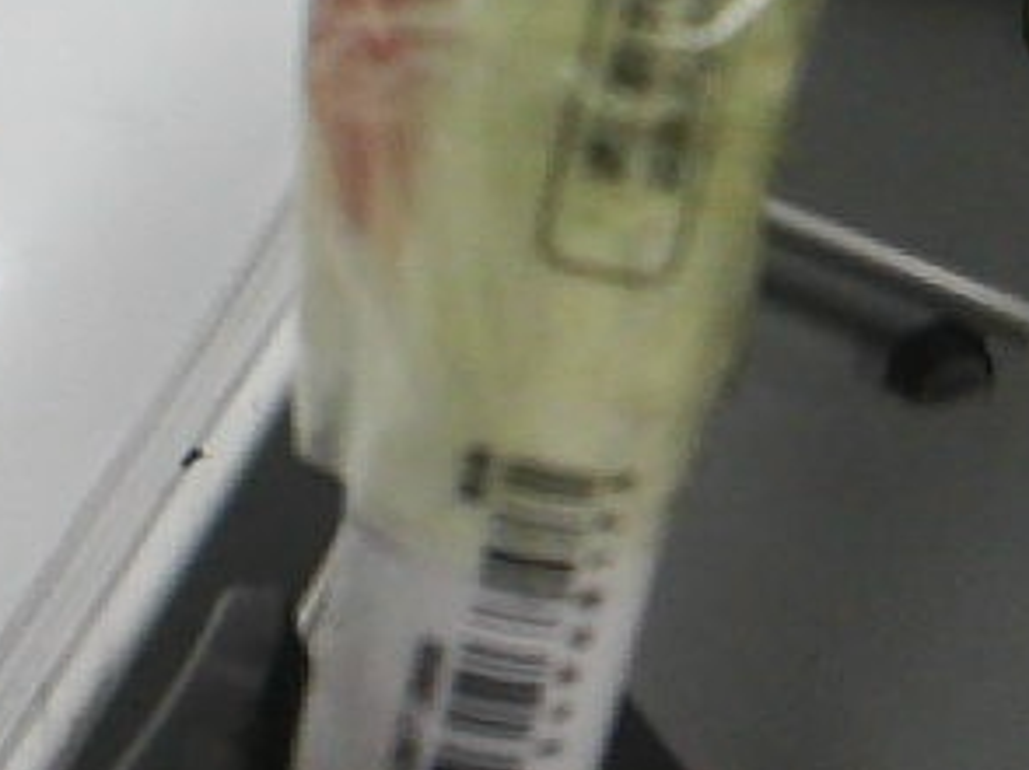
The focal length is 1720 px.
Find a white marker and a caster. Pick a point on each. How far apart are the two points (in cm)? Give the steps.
White marker: pixel (467, 677), depth ≈ 7.5 cm
Caster: pixel (929, 369), depth ≈ 131.3 cm
Difference in the image plane ≈ 41.1 cm
Depth difference = 131.3 - 7.5 = 123.8 cm
Total distance = √(difference in the image plane² + depth difference²) = √(41.1² + 123.8²) = 130.4 cm
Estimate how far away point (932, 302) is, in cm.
134.0
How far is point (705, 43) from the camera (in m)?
0.070
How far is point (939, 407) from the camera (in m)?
1.299
